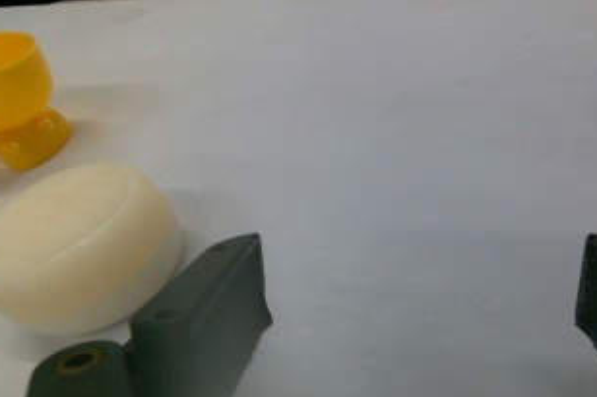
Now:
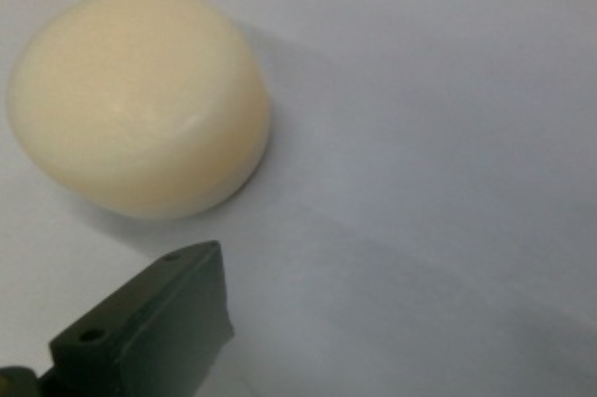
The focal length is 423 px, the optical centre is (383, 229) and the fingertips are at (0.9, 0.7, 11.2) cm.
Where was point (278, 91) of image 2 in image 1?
[190, 223]
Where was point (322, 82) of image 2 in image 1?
[226, 208]
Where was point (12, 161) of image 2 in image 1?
out of view
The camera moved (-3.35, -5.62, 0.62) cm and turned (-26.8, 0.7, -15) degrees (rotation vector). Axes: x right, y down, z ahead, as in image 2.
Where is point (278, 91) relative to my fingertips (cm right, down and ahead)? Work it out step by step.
Same point in image 1: (190, 223)
Lens distortion: small
Without the rotation = (190, 223) rotated by (26.8, -0.7, 15) degrees = (190, -54)
Disparity in y = -54 - 91 = -145 px
Pixels from centre = -54 - 229 = -283 px
Depth = (focal length × move down - pixels from centre × move ahead) / disparity = (423 × (-5.62) - (-283) × 0.62) / (-145) = (-2377.26 - (-175.46)) / (-145) = -2201.8 / (-145) = 15.2 cm
Right of the camera = (x - centre x) × depth / focal length = (278 - 383) × 15.2 / 423 = -3.8 cm
Down from the camera = (y - centre y) × depth / focal length = (91 - 229) × 15.2 / 423 = -5.0 cm
Offset = (right, down, depth) - fingertips = (-3.8, -5.0, 15.2) - (0.9, 0.7, 11.2) = (-4.7, -5.7, 4.0) cm
Would closing now pinch that exact spot? no
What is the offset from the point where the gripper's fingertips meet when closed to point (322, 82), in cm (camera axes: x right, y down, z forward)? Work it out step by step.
Same point in image 1: (226, 208)
Lens distortion: small
Without the rotation = (226, 208) rotated by (26.8, -0.7, 15) degrees = (234, -62)
Disparity in y = -62 - 82 = -144 px
Pixels from centre = -62 - 229 = -291 px
Depth = (focal length × move down - pixels from centre × move ahead) / disparity = (423 × (-5.62) - (-291) × 0.62) / (-144) = (-2377.26 - (-180.42)) / (-144) = -2196.84 / (-144) = 15.3 cm
Right of the camera = (x - centre x) × depth / focal length = (322 - 383) × 15.3 / 423 = -2.2 cm
Down from the camera = (y - centre y) × depth / focal length = (82 - 229) × 15.3 / 423 = -5.3 cm
Offset = (right, down, depth) - fingertips = (-2.2, -5.3, 15.3) - (0.9, 0.7, 11.2) = (-3.1, -6.0, 4.1) cm
Would closing now pinch that exact spot? no
